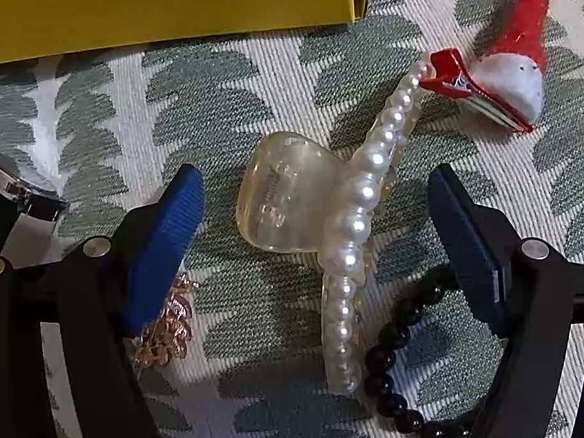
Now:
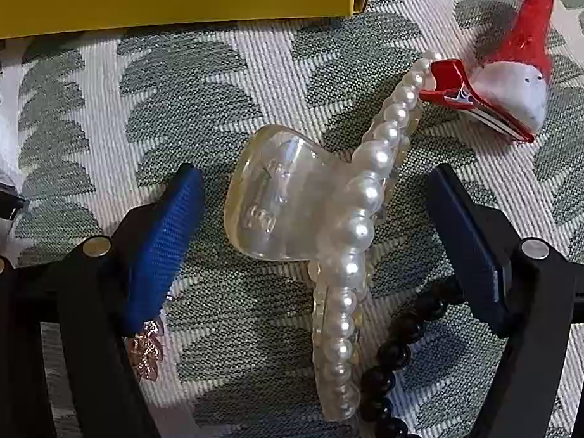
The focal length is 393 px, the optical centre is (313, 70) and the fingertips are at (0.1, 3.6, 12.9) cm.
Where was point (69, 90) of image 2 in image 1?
[101, 101]
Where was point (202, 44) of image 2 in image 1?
[218, 53]
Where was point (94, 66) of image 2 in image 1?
[122, 78]
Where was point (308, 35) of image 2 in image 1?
[314, 40]
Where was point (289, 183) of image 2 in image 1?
[296, 182]
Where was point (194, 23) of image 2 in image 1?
[211, 35]
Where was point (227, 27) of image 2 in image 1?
[240, 37]
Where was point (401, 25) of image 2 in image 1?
[403, 26]
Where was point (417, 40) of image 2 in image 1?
[418, 40]
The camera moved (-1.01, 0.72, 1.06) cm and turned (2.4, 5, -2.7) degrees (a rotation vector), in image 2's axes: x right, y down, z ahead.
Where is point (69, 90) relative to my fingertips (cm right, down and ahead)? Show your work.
In image 1: (101, 101)
Lens distortion: noticeable, but triangulation still works here
Corrected for the turn = (101, 101) rotated by (-2.4, -5, 2.7) degrees = (52, 108)
Disparity in y = 108 - 90 = 18 px
Pixels from centre = 108 - 70 = 38 px
Depth = (focal length · move down - pixels from centre · move ahead) / disparity = (393 · 0.72 - 38 · 1.06) / 18 = (282.96 - 40.28) / 18 = 242.68 / 18 = 13.5 cm
Right of the camera ≈ -9.7 cm
Down from the camera ≈ 0.8 cm
Offset = (right, down, depth) - fingertips = (-9.7, 0.8, 13.5) - (0.1, 3.6, 12.9) = (-9.8, -2.8, 0.6) cm
Is that point where the fingertips would close? no
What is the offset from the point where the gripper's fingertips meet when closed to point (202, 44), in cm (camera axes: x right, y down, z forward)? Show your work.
In image 1: (218, 53)
Lens distortion: too large to triangulate
Depth ≈ 13.5 cm
Right of the camera = (x - centre x) · depth / focal length = (202 - 313) · 13.5 / 393 = -3.8 cm
Down from the camera = (y - centre y) · depth / focal length = (44 - 70) · 13.5 / 393 = -0.9 cm
Offset = (right, down, depth) - fingertips = (-3.8, -0.9, 13.5) - (0.1, 3.6, 12.9) = (-3.9, -4.5, 0.6) cm
Is that point where the fingertips would close? no
